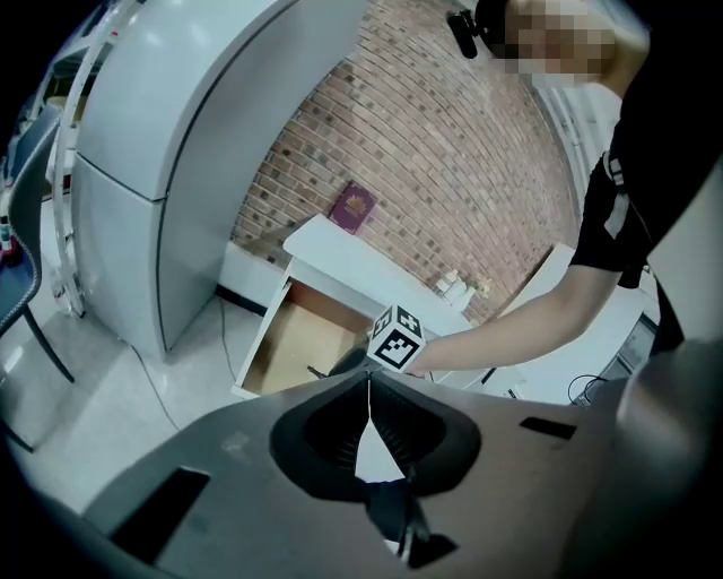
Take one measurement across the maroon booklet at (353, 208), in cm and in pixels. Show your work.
Physical size: about 15.2 cm
Edge pixels: (339, 198), (365, 217)
Size in pixels = sqrt((365 - 339)^2 + (217 - 198)^2) = 32 px
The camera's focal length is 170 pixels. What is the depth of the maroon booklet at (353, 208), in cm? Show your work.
Distance from the camera = focal length * physical size / size in pixels = 170 * 15.2 / 32 = 80.8 cm
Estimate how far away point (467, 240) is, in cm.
100.9
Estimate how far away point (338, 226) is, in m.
0.804
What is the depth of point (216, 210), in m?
0.466
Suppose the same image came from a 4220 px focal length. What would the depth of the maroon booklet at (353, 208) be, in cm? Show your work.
Distance from the camera = focal length * physical size / size in pixels = 4220 * 15.2 / 32 = 2004.5 cm
